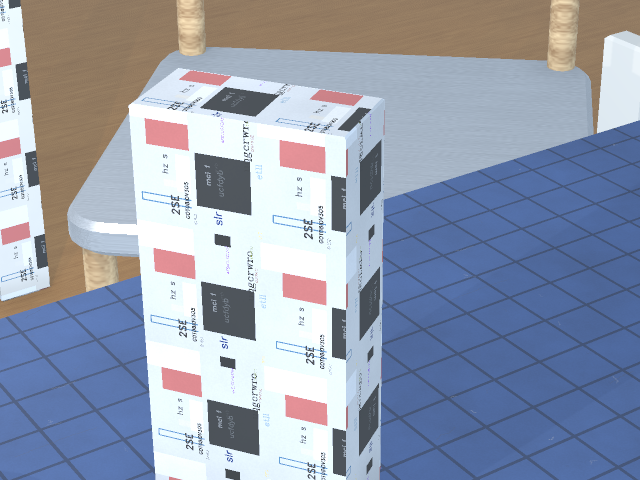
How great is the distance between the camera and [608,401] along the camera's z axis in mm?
724

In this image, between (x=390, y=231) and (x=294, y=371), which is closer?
(x=294, y=371)

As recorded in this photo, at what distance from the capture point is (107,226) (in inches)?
48.89

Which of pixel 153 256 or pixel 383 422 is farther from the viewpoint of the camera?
pixel 383 422

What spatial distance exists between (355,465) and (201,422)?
0.214 ft

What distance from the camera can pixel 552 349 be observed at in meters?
0.766

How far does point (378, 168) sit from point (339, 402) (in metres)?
0.092

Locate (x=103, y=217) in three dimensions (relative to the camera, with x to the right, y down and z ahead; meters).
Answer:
(-0.178, -0.018, 1.252)

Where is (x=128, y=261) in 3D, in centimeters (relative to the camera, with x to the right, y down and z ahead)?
(-27.0, 3.0, 214.7)

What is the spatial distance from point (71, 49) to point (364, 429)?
2.367 meters

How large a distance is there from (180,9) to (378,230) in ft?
3.305

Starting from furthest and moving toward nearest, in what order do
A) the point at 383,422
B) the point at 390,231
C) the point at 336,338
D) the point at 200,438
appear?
1. the point at 390,231
2. the point at 383,422
3. the point at 200,438
4. the point at 336,338

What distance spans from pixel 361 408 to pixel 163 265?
0.098 metres

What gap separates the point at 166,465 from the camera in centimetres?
64.2

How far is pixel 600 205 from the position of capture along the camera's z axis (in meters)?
0.908

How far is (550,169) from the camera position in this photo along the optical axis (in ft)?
3.127

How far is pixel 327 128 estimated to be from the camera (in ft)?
1.789

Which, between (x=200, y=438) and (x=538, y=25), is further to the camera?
(x=538, y=25)

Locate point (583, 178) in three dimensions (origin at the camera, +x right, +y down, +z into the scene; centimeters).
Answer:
(16.3, -3.8, 94.1)

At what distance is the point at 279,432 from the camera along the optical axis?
24.00 inches

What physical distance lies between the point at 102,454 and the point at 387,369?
0.149m

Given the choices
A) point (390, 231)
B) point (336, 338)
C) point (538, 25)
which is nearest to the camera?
point (336, 338)

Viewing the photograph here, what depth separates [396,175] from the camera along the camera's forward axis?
4.324 ft
